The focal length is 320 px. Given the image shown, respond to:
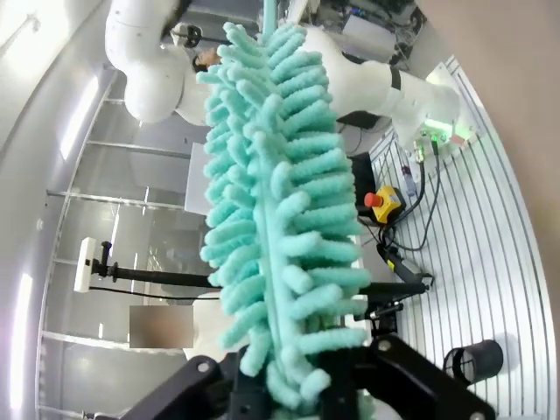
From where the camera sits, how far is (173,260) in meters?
2.588

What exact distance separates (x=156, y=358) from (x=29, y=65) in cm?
235.5

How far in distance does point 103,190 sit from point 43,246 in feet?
2.558

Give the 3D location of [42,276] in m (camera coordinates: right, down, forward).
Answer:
(-1.995, 0.508, 2.064)

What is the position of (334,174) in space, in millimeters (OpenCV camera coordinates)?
(20, -15, 114)

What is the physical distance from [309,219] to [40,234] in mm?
2851

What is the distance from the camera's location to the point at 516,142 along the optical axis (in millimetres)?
354

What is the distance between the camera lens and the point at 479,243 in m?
0.555

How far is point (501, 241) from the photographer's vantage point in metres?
0.500

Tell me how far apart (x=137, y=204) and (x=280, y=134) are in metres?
2.868

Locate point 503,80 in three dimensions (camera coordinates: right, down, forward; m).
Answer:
(0.348, -0.211, 0.368)

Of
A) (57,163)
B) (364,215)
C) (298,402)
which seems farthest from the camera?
(57,163)

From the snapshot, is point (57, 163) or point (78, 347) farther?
point (57, 163)

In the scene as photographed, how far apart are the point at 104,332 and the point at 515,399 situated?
2591 millimetres

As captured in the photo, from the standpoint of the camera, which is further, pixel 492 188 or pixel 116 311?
pixel 116 311

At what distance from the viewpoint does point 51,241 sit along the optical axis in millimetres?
2206

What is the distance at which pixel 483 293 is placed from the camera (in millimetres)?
527

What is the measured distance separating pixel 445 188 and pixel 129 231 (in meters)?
2.565

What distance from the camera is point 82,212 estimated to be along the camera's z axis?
2.454 m

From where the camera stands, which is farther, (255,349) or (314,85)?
(314,85)

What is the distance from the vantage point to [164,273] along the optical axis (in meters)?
0.431

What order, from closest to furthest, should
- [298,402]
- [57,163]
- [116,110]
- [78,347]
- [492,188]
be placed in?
[298,402], [492,188], [78,347], [57,163], [116,110]

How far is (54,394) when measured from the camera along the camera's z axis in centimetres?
174.4
